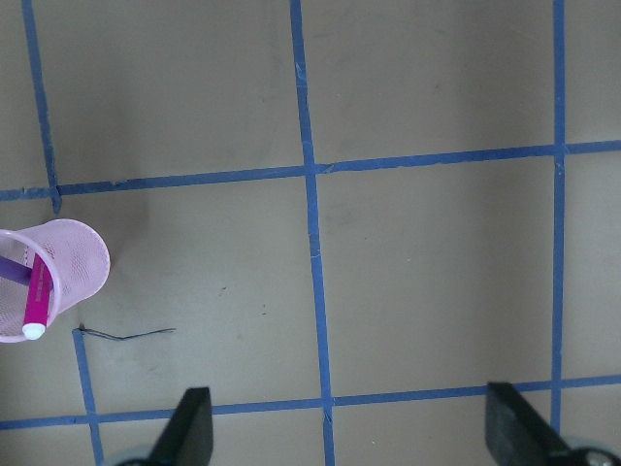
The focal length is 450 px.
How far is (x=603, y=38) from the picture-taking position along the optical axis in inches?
16.22

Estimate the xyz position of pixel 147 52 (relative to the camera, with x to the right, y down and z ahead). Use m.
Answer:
(-0.151, -0.166, 0.414)

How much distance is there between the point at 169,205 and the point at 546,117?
368 millimetres

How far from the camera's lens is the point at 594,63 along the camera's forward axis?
41.6cm

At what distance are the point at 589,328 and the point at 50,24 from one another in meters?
0.596

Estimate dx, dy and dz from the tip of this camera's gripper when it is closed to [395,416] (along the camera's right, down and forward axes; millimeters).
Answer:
(75, 134, 312)

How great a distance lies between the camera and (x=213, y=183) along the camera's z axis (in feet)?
1.423

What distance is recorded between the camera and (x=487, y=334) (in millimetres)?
458

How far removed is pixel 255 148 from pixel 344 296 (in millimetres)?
170

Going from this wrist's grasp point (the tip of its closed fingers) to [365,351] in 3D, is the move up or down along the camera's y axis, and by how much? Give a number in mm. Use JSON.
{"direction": "down", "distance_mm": 64}

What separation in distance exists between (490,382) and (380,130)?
0.925 feet

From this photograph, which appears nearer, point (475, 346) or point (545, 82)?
point (545, 82)

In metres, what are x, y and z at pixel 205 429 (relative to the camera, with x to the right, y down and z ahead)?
(-0.033, 0.060, 0.138)

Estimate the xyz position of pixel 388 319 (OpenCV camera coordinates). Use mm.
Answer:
(77, 88, 456)

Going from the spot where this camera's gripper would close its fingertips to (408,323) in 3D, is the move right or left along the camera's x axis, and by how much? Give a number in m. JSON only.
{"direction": "right", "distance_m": 0.085}

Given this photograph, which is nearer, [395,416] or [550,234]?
[550,234]

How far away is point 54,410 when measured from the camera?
1.546 feet

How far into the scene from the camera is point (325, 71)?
41.7 cm

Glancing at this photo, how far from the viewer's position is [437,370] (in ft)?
1.524

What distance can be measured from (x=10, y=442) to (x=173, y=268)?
26.6 centimetres

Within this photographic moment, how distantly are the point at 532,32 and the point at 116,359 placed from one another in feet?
1.680

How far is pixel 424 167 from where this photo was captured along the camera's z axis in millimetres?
431

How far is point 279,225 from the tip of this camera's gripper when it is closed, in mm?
291

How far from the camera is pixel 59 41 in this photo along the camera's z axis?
0.412 meters
